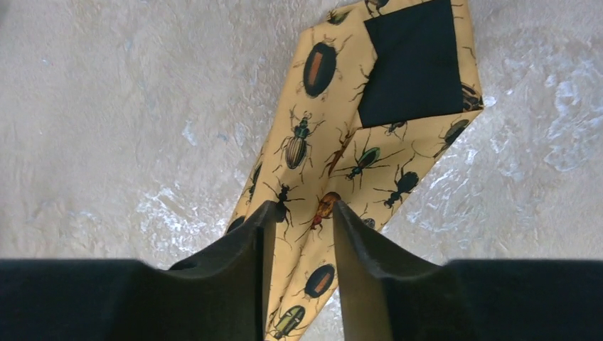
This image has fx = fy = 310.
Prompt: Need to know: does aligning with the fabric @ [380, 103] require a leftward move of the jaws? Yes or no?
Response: no

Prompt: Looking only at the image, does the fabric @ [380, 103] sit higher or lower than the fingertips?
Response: higher

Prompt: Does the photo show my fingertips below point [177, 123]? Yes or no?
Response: yes

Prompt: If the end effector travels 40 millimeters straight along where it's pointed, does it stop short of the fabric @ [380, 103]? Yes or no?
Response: no

